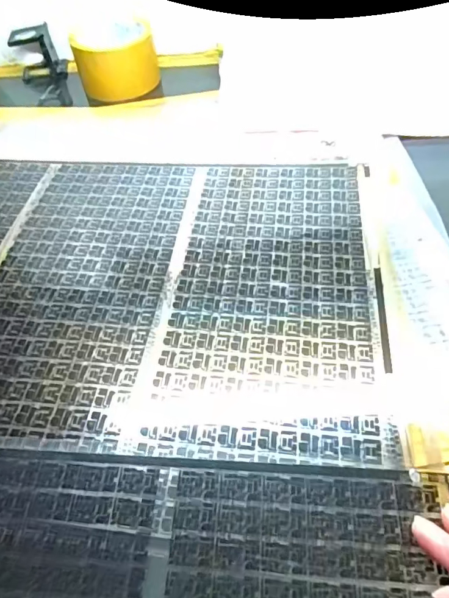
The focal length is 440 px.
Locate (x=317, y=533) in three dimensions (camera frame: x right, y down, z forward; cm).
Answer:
(4.5, 11.3, 21.3)

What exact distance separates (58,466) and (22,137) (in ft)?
1.222

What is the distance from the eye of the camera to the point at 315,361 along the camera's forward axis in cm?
26.7

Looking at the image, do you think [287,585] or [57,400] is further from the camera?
[57,400]

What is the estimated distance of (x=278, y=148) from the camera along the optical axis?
0.416m

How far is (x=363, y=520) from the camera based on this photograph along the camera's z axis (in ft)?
0.703

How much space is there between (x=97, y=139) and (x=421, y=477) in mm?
429

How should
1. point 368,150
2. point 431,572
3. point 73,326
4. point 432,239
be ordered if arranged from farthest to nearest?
point 368,150
point 432,239
point 73,326
point 431,572

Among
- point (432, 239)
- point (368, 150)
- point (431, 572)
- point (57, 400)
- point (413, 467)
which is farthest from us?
point (368, 150)

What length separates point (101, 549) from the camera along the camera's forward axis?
0.214 meters

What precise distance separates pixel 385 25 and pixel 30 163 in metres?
0.482

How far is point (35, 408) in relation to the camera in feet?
0.856

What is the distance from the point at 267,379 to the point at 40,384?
0.453ft

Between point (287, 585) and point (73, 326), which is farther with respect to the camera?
point (73, 326)

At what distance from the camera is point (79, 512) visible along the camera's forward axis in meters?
0.224

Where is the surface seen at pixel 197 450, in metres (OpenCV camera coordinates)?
(-0.015, 0.082, 0.239)

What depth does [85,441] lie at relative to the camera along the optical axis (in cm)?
24.6

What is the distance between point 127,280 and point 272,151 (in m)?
0.193

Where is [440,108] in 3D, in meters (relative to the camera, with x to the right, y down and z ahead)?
(0.218, -0.194, 0.449)

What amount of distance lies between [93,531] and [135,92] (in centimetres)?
47.1

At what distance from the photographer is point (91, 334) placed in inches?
11.49

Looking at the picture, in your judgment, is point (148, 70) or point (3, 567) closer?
point (3, 567)

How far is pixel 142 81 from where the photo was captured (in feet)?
1.703
